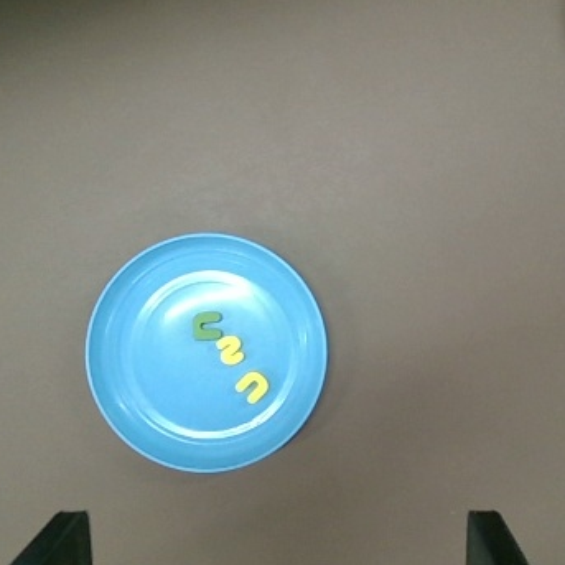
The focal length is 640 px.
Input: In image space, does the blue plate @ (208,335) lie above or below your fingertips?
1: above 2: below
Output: 1
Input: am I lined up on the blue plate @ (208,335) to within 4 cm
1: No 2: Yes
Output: 1
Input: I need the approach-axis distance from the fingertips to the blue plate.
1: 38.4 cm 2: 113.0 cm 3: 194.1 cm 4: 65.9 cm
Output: 1
